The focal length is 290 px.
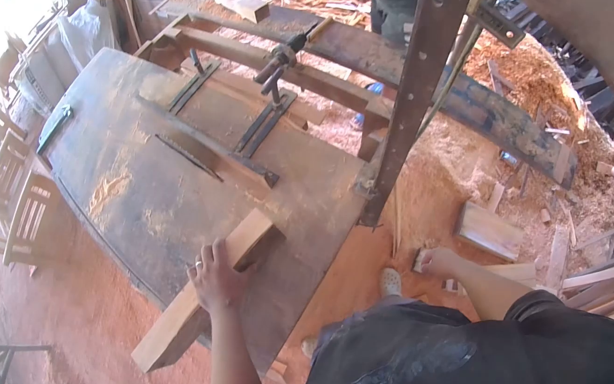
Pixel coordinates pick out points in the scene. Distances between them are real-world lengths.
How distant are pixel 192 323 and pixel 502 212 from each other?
1728 mm

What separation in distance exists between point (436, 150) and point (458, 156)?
163 mm

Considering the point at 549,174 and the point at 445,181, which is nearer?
the point at 549,174

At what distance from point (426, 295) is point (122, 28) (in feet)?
10.038

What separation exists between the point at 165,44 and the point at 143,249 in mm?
1010

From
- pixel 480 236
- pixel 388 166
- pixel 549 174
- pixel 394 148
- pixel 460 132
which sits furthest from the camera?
pixel 460 132

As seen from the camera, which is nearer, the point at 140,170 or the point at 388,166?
the point at 388,166

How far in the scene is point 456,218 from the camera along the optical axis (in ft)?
4.704

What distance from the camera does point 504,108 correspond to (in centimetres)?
86.9

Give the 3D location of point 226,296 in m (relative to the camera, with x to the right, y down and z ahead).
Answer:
(-0.152, 0.191, 0.490)

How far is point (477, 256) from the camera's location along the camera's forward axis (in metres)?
1.454

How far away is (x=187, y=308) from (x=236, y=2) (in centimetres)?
126.0

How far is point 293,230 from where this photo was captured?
0.700m

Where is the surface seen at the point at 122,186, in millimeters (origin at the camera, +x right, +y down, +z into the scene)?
(-609, -18, 799)

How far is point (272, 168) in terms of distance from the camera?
0.766 m

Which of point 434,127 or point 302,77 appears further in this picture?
point 434,127

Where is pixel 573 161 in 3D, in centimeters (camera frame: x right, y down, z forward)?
(104.2, -12.4, 75.9)

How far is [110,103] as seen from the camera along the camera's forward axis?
0.937m

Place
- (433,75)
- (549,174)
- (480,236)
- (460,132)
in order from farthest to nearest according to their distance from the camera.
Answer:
1. (460,132)
2. (480,236)
3. (549,174)
4. (433,75)

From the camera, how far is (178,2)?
1.375 meters

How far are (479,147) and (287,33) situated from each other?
1.287m

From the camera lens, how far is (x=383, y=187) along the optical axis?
0.646 m

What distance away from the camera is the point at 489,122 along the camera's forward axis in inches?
33.88
